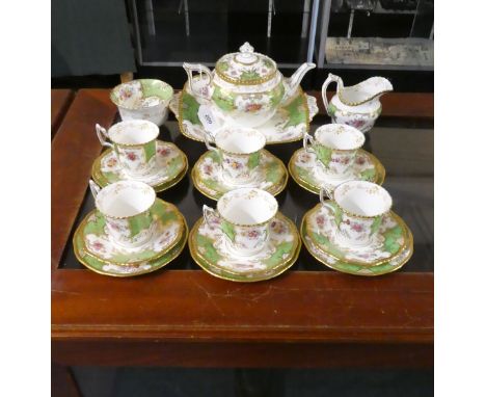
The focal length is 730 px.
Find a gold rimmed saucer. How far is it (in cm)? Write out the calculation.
Pixel: (319, 179)
Edge pixels: (289, 171), (384, 170)
Span in pixels = sqrt((384 - 289)**2 + (171 - 170)**2) = 95 px
Real span ~ 14.1 cm
Distance = focal length * real span / span in pixels = 730 * 14.1 / 95 = 108.3 cm
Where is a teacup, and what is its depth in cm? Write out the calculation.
Pixel: (243, 218)
Edge pixels: (242, 187), (245, 256)
Span in pixels = sqrt((245 - 242)**2 + (256 - 187)**2) = 69 px
Real span ~ 9.0 cm
Distance = focal length * real span / span in pixels = 730 * 9.0 / 69 = 95.2 cm
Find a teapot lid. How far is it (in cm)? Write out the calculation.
Pixel: (245, 67)
Edge pixels: (216, 67), (276, 68)
Span in pixels = sqrt((276 - 216)**2 + (68 - 67)**2) = 60 px
Real span ~ 9.2 cm
Distance = focal length * real span / span in pixels = 730 * 9.2 / 60 = 111.9 cm
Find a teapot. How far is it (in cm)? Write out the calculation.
Pixel: (245, 85)
Edge pixels: (189, 83), (297, 87)
Span in pixels = sqrt((297 - 189)**2 + (87 - 83)**2) = 108 px
Real span ~ 16.5 cm
Distance = focal length * real span / span in pixels = 730 * 16.5 / 108 = 111.5 cm
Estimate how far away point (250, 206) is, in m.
0.970
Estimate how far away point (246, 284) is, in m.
0.923
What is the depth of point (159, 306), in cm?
90.2
